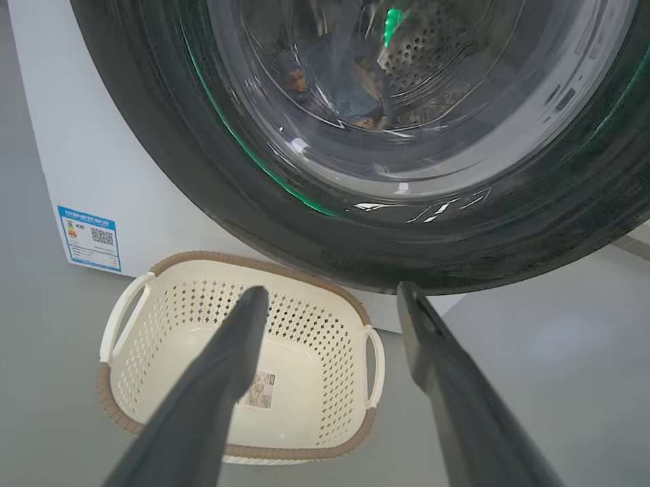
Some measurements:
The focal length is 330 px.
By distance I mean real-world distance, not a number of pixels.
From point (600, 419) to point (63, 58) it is 106.3cm.
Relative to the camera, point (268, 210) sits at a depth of 32.8cm.
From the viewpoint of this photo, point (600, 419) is 66.7cm away.
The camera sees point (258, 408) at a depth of 45.7cm.
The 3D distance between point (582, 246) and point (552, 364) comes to 62.8cm.
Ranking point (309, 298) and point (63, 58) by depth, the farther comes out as point (309, 298).
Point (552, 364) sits 73.4cm from the camera.
